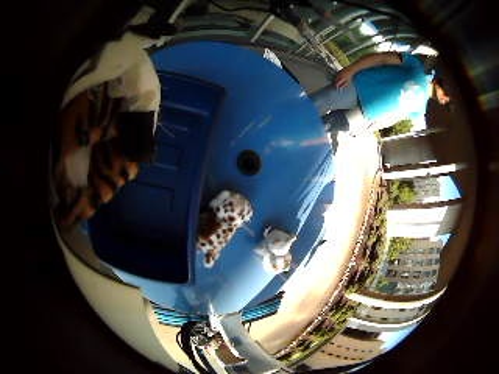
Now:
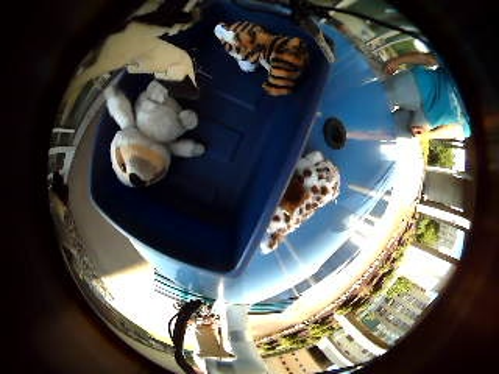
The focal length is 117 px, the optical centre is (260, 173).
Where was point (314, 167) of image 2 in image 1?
[222, 204]
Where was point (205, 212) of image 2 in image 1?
[167, 248]
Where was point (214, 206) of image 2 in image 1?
[171, 243]
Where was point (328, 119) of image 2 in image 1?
[240, 153]
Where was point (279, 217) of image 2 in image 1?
[204, 243]
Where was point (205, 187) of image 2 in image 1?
[161, 232]
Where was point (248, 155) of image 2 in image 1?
[181, 203]
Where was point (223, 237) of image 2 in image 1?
[182, 262]
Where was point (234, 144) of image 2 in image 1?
[170, 198]
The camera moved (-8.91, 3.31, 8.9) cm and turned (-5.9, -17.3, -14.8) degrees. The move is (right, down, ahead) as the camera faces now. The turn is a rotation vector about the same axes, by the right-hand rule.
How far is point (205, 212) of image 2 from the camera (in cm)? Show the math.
In image 1: (167, 248)
Lens distortion: too large to triangulate
Depth ≈ 17.9 cm
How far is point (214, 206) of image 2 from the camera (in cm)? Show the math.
In image 1: (171, 243)
Lens distortion: too large to triangulate
Depth ≈ 18.2 cm
